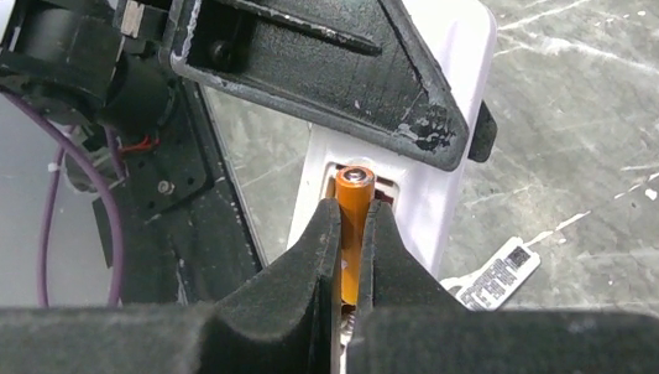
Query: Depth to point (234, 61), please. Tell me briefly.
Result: Roughly 15.7 cm.
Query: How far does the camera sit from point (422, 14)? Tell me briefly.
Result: 14.5 cm from the camera.
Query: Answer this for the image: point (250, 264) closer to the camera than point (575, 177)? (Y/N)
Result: N.
